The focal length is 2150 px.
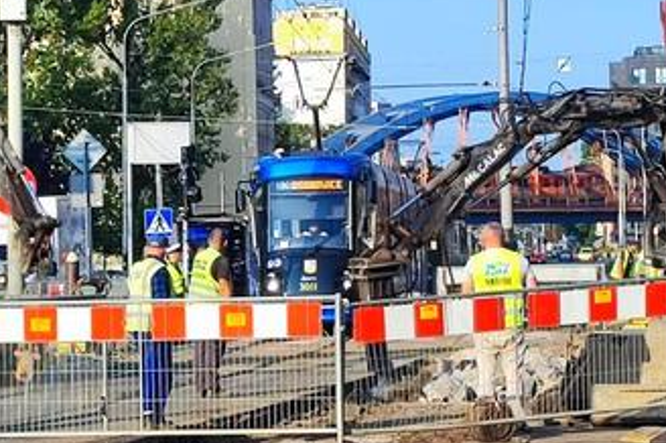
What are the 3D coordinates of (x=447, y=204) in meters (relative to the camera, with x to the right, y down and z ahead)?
(1.53, -0.23, 28.64)

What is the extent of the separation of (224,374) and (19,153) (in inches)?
429

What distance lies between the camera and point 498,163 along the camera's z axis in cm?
2841

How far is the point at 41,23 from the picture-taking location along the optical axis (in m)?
74.2

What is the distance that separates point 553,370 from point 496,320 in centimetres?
89

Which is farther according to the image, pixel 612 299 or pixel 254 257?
pixel 254 257

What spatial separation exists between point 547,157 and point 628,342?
991cm

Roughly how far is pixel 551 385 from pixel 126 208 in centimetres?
3992

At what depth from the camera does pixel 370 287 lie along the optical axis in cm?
2710

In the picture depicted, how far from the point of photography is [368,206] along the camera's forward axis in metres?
40.3

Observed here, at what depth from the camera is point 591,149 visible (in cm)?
4311

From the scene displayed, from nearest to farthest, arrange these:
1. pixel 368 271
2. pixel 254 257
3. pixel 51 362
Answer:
1. pixel 51 362
2. pixel 368 271
3. pixel 254 257

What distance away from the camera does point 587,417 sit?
1937 cm

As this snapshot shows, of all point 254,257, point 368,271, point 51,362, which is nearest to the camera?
point 51,362

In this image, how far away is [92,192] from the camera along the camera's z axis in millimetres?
38470

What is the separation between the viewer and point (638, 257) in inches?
1556

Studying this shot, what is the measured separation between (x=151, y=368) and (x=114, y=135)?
61120 mm

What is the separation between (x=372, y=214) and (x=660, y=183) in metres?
11.5

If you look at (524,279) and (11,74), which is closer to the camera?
(524,279)

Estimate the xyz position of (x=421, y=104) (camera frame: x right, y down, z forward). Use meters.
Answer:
(2.72, -3.60, 66.32)

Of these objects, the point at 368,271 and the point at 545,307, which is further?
the point at 368,271

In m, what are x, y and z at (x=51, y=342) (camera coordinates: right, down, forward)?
(-2.31, 0.99, 17.65)

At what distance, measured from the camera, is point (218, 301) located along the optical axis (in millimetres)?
17661
